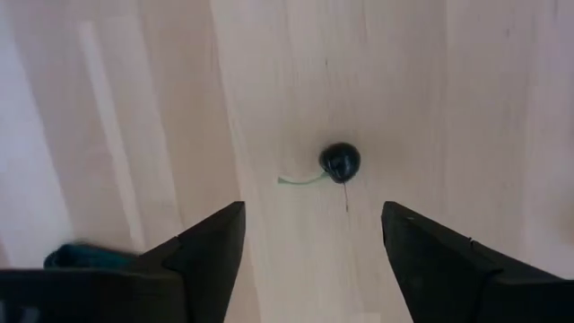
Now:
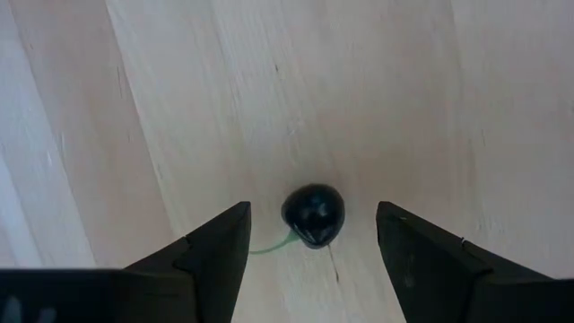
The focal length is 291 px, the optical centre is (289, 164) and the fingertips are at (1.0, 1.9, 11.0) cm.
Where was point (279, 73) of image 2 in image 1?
[327, 65]
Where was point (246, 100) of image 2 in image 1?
[301, 77]
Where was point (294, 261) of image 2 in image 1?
[322, 193]
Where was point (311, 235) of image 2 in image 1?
[338, 173]
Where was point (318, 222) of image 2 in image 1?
[343, 166]
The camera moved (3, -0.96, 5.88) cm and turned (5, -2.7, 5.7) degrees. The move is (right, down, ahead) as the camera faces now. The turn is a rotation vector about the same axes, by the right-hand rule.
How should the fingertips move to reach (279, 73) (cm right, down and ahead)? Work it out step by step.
In image 1: (327, 65)
Lens distortion: small
Without the rotation = (327, 65) rotated by (-5, 2.7, -5.7) degrees = (331, 88)
Parallax in x = 331 − 279 = 52 px
Pixels from centre = 331 − 289 = 42 px
Depth = (focal length × move right − pixels from centre × move ahead) ÷ parallax = (291 × 3 − 42 × 5.88) ÷ 52 = (873 − 246.96) ÷ 52 = 626.04 ÷ 52 = 12.0 cm
Right of the camera = (x − centre x) × depth ÷ focal length = (279 − 289) × 12.0 ÷ 291 = -0.4 cm
Down from the camera = (y − centre y) × depth ÷ focal length = (73 − 164) × 12.0 ÷ 291 = -3.8 cm
Offset = (right, down, depth) − fingertips = (-0.4, -3.8, 12.0) − (1.0, 1.9, 11.0) = (-1.4, -5.7, 1.0) cm
Is that point where the fingertips would close? no
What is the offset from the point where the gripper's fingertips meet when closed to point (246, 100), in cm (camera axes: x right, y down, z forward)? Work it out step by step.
In image 1: (301, 77)
Lens distortion: small
Without the rotation = (301, 77) rotated by (-5, 2.7, -5.7) degrees = (307, 102)
Parallax in x = 307 − 246 = 61 px
Pixels from centre = 307 − 289 = 18 px
Depth = (focal length × move right − pixels from centre × move ahead) ÷ parallax = (291 × 3 − 18 × 5.88) ÷ 61 = (873 − 105.84) ÷ 61 = 767.16 ÷ 61 = 12.6 cm
Right of the camera = (x − centre x) × depth ÷ focal length = (246 − 289) × 12.6 ÷ 291 = -1.9 cm
Down from the camera = (y − centre y) × depth ÷ focal length = (100 − 164) × 12.6 ÷ 291 = -2.8 cm
Offset = (right, down, depth) − fingertips = (-1.9, -2.8, 12.6) − (1.0, 1.9, 11.0) = (-2.9, -4.7, 1.6) cm
Is that point where the fingertips would close? no
